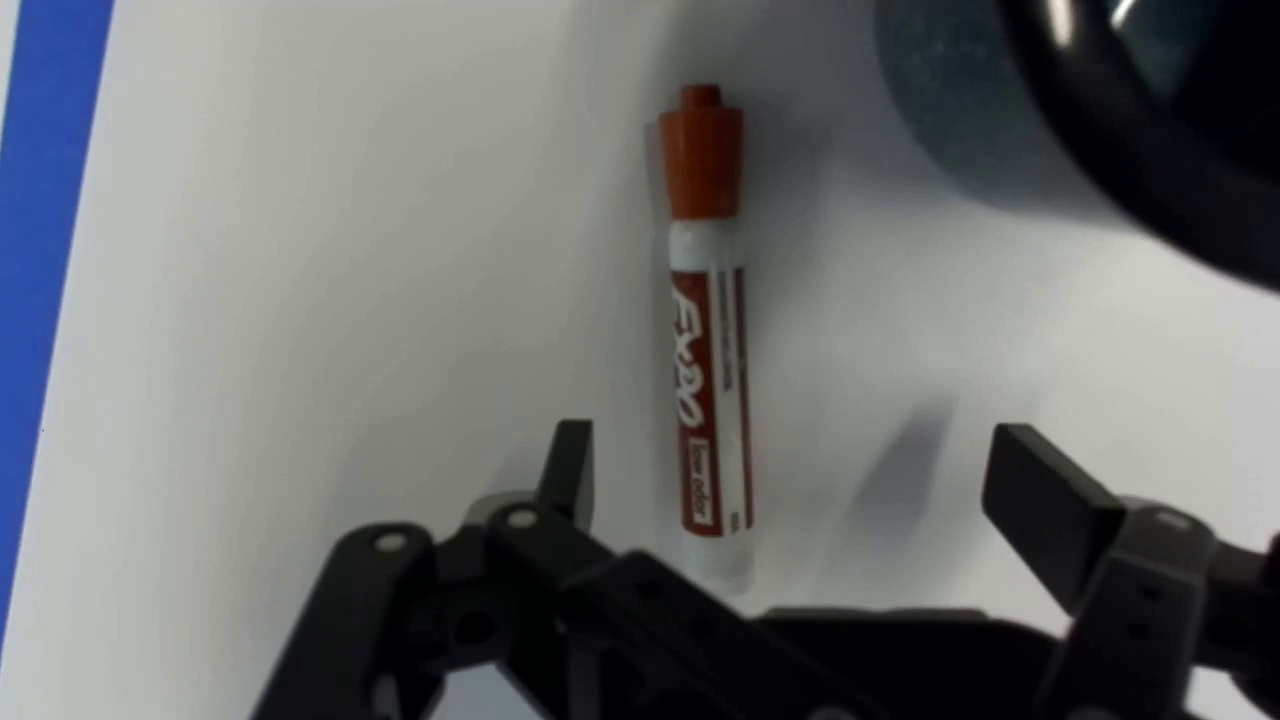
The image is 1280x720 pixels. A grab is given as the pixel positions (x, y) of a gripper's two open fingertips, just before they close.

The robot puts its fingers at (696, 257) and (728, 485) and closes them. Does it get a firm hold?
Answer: No

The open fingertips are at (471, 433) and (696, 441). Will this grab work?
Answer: No

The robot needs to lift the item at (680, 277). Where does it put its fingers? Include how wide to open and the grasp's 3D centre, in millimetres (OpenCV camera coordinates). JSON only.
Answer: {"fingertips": [[624, 324], [796, 385]], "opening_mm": 43, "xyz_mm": [16, -2, 175]}

